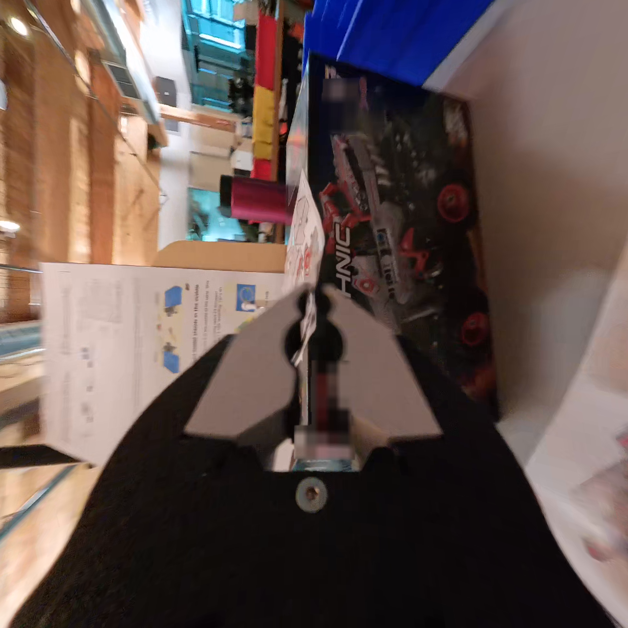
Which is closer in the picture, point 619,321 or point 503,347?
point 619,321

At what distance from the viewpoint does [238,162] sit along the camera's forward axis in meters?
1.98

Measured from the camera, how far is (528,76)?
0.579ft

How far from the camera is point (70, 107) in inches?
131.66

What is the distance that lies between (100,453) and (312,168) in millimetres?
460

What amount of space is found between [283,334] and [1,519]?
16.311 feet

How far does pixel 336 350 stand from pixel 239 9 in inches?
246.42

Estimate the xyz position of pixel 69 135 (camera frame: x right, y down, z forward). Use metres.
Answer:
(-3.123, -2.272, 3.361)

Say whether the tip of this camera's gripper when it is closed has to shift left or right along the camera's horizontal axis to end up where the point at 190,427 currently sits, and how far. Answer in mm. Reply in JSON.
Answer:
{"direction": "left", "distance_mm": 31}

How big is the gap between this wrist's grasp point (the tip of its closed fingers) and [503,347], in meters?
0.14

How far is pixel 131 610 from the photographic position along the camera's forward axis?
3.8 cm

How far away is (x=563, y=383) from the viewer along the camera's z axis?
0.15 meters

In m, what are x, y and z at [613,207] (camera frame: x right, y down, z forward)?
(0.151, -0.054, 0.133)

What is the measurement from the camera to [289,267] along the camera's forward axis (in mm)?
221

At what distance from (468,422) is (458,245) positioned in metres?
0.17

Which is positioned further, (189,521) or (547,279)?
(547,279)

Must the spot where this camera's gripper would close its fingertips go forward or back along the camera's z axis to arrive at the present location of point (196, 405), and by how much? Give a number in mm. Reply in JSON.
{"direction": "back", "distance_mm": 81}

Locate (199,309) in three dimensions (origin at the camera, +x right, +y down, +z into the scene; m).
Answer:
(-0.136, -0.005, 0.312)

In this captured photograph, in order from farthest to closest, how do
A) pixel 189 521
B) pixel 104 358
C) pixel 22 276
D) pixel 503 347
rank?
pixel 22 276 → pixel 104 358 → pixel 503 347 → pixel 189 521

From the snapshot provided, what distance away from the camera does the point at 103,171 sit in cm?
450.1

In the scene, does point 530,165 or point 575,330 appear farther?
point 530,165

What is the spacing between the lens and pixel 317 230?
14.2cm

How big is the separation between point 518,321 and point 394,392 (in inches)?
6.04

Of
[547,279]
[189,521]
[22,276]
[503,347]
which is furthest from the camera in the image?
[22,276]

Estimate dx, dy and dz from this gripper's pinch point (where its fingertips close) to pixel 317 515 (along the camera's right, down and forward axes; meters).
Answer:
(0.001, 0.051, -0.105)

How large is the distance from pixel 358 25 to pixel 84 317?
0.46 meters

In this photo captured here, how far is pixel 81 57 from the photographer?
3.82m
